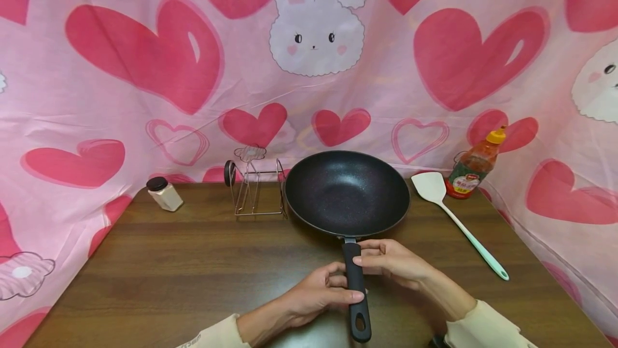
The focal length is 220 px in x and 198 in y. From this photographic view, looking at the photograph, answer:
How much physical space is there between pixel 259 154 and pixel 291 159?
0.10 m

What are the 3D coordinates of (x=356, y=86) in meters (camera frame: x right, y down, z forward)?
(0.106, -0.217, 0.507)

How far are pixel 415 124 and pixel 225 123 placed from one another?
47.6cm

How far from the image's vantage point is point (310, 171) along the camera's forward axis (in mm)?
690

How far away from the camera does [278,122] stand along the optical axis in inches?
22.04

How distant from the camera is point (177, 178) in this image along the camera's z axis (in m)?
0.67

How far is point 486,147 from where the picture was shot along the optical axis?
0.53 m

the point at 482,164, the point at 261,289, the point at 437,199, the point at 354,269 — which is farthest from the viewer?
the point at 437,199

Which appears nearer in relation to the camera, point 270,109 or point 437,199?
point 270,109

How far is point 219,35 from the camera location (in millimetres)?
382

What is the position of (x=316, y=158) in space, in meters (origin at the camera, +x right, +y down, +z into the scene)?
(0.020, -0.051, 0.701)

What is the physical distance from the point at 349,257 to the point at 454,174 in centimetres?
41.4

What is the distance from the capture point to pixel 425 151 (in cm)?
64.0

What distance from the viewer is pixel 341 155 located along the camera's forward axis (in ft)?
2.28

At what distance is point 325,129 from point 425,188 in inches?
13.37

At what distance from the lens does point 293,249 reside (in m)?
0.52

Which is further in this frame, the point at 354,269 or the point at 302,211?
the point at 302,211

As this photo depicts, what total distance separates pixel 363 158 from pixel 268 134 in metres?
0.29

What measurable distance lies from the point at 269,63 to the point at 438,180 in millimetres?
556

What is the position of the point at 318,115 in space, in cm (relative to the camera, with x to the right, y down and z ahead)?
(2.3, -16.1, 56.3)

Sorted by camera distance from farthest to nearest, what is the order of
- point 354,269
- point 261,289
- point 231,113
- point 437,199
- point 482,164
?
1. point 437,199
2. point 482,164
3. point 231,113
4. point 261,289
5. point 354,269

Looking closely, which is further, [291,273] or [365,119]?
[365,119]

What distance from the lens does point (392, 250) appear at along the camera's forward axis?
0.39 meters
